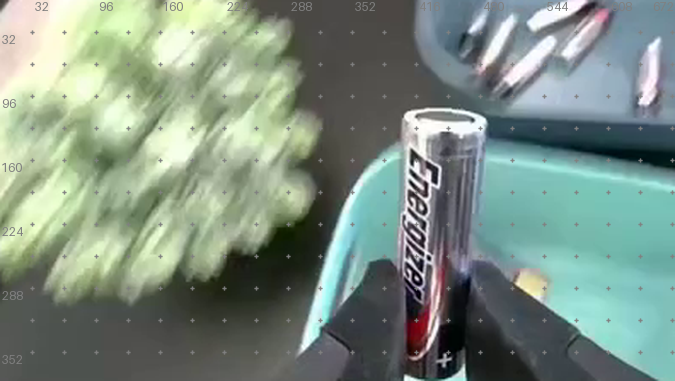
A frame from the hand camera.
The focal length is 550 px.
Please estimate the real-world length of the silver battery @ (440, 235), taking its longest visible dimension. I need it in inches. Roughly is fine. approximately 2 inches
